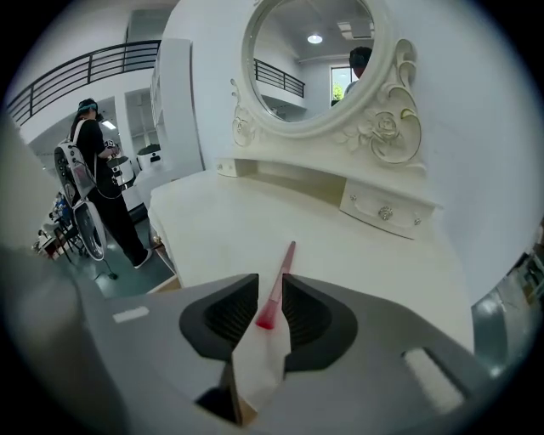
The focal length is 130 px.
Operator: how far between point (x=382, y=222) and point (x=275, y=307)
In centimeters, please. Digits only.
Robot: 24.4
Operator: how far between point (x=258, y=327) and point (x=373, y=274)
In centimeters, please. Digits only.
Robot: 16.4
Operator: how far between point (x=287, y=204) and point (x=368, y=121)
In centimeters, please. Digits only.
Robot: 28.2
Operator: How do point (x=275, y=307) and point (x=382, y=222) compare, which is closer to the camera?
Robot: point (x=275, y=307)
Operator: Which sits closer to the camera, point (x=373, y=274) or point (x=287, y=204), in this frame?
Robot: point (x=373, y=274)
Operator: How far does point (x=177, y=285) lie from the point of view of this shot (centimeters)? Digits only.
Robot: 21.7
Operator: I'm trying to tell which is farther from the camera, point (x=368, y=121) or point (x=258, y=327).
Robot: point (x=368, y=121)
